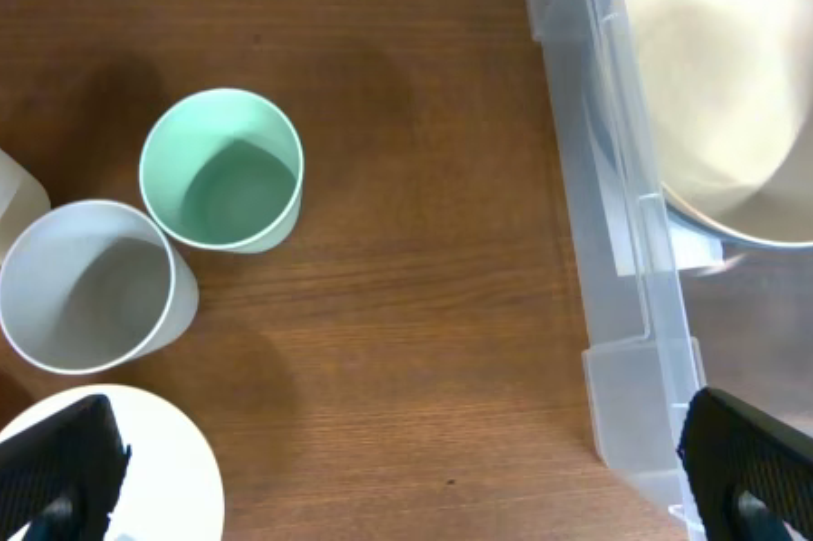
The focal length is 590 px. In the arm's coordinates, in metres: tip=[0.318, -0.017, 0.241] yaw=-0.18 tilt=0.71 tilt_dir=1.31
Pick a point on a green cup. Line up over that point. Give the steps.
Green cup: at (219, 170)
Spot straight below the gripper: (376, 383)
Offset right in the image ≈ -0.096 m
Offset up in the image ≈ 0.121 m
Image right, in the arm's axes = (cos(yaw), sin(yaw)) = (cos(-0.18), sin(-0.18)) = (0.984, -0.179)
Image up, in the arm's axes = (-sin(yaw), cos(yaw)) = (0.179, 0.984)
Move = offset right × image right + offset up × image up = -0.096 × (0.984, -0.179) + 0.121 × (0.179, 0.984) = (-0.073, 0.136) m
Target = tip + move = (0.318, -0.017) + (-0.073, 0.136) = (0.245, 0.119) m
Length of the move = √((-0.073)² + 0.136²) = 0.154 m
Lined up before moving (within 0.02 m)? 0.154 ≥ 0.02, so no
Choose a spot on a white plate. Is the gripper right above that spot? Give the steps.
White plate: at (172, 507)
Spot straight below the gripper: (376, 383)
Offset right in the image ≈ -0.105 m
Offset up in the image ≈ -0.064 m
Image right, in the arm's axes = (cos(yaw), sin(yaw)) = (cos(-0.18), sin(-0.18)) = (0.984, -0.179)
Image up, in the arm's axes = (-sin(yaw), cos(yaw)) = (0.179, 0.984)
Move = offset right × image right + offset up × image up = -0.105 × (0.984, -0.179) + (-0.064) × (0.179, 0.984) = (-0.115, -0.044) m
Target = tip + move = (0.318, -0.017) + (-0.115, -0.044) = (0.203, -0.061) m
Length of the move = √((-0.115)² + (-0.044)²) = 0.123 m
Lined up (within 0.02 m)? 0.123 ≥ 0.02, so no
